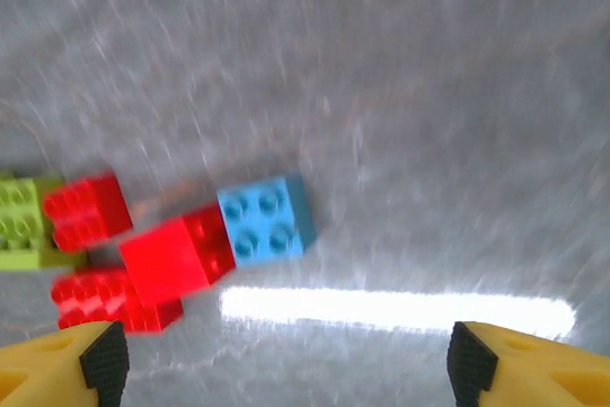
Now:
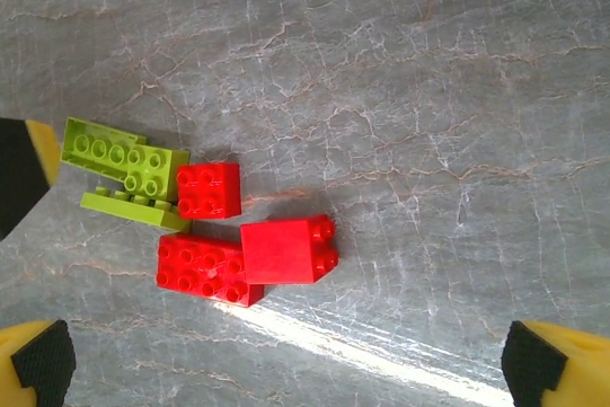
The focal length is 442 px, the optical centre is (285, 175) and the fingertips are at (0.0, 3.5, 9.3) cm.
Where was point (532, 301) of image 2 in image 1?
[463, 240]
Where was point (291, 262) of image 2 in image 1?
[181, 269]
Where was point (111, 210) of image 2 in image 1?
out of view
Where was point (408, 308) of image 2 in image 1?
[335, 281]
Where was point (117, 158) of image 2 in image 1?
out of view
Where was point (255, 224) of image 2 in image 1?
[131, 240]
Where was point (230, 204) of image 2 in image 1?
[112, 221]
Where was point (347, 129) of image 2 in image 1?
[212, 97]
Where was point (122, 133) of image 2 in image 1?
out of view
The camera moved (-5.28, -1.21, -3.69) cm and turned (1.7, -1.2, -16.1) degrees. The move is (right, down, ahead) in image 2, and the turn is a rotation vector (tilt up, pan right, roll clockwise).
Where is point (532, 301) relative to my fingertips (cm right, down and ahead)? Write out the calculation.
Match in image 1: (463, 240)
Lens distortion: small
Corrected for the turn = (463, 240) rotated by (-1.7, 1.2, 16.1) degrees = (448, 303)
Parallax in x = 448 - 532 = -84 px
Pixels from centre = 448 - 285 = 163 px
Depth = (focal length · move right - pixels from centre · move ahead) / parallax = (442 · (-5.28) - 163 · (-3.69)) / (-84) = (-2333.76 - (-601.47)) / (-84) = -1732.29 / (-84) = 20.6 cm
Right of the camera ≈ 11.7 cm
Down from the camera ≈ 5.9 cm
From the fingertips = (right, down, depth) - fingertips = (11.7, 5.9, 20.6) - (0.0, 3.5, 9.3) = (11.7, 2.4, 11.3) cm
Would closing now pinch that exact spot? no
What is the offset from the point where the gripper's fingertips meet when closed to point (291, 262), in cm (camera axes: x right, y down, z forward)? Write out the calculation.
Match in image 1: (181, 269)
Lens distortion: small
Corrected for the turn = (181, 269) rotated by (-1.7, 1.2, 16.1) degrees = (166, 251)
Parallax in x = 166 - 291 = -125 px
Pixels from centre = 166 - 285 = -119 px
Depth = (focal length · move right - pixels from centre · move ahead) / parallax = (442 · (-5.28) - (-119) · (-3.69)) / (-125) = (-2333.76 - 439.11) / (-125) = -2772.87 / (-125) = 22.2 cm
Right of the camera = (x - centre x) · depth / focal length = (291 - 285) · 22.2 / 442 = 0.3 cm
Down from the camera = (y - centre y) · depth / focal length = (262 - 175) · 22.2 / 442 = 4.4 cm
From the fingertips = (right, down, depth) - fingertips = (0.3, 4.4, 22.2) - (0.0, 3.5, 9.3) = (0.3, 0.9, 12.9) cm
Would closing now pinch that exact spot? no
